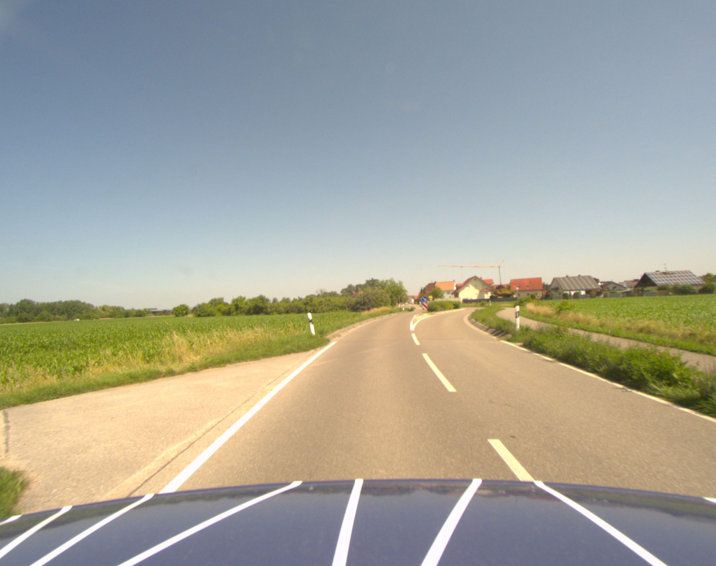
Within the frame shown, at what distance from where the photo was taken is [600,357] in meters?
7.22

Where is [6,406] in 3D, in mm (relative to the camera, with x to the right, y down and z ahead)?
(-5620, 1982, 5505)

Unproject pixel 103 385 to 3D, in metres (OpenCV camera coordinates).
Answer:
(-4.99, 2.01, 6.76)

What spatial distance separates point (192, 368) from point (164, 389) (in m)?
1.67

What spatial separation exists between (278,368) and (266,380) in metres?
1.31

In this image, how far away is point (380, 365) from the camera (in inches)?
338

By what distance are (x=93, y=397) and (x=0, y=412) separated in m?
1.16

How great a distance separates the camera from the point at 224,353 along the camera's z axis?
34.5 ft

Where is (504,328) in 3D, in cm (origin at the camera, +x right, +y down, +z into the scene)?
(587, 183, 1383)

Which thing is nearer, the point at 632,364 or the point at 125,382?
the point at 632,364

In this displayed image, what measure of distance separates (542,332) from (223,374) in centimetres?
899

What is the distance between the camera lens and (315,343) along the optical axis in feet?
41.3

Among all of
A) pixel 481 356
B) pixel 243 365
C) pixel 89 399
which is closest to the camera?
pixel 89 399

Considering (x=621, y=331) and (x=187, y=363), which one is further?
(x=621, y=331)

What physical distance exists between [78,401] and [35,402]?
1.83 feet

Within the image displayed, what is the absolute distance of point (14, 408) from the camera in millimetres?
5433

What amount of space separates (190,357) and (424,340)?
803 cm

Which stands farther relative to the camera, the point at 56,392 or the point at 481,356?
the point at 481,356

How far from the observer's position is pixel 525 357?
9.36m

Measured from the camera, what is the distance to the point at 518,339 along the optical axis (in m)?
12.3

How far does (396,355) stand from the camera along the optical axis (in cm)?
999

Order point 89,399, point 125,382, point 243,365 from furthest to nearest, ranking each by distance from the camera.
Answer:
point 243,365 → point 125,382 → point 89,399

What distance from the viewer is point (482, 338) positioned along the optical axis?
13976 millimetres
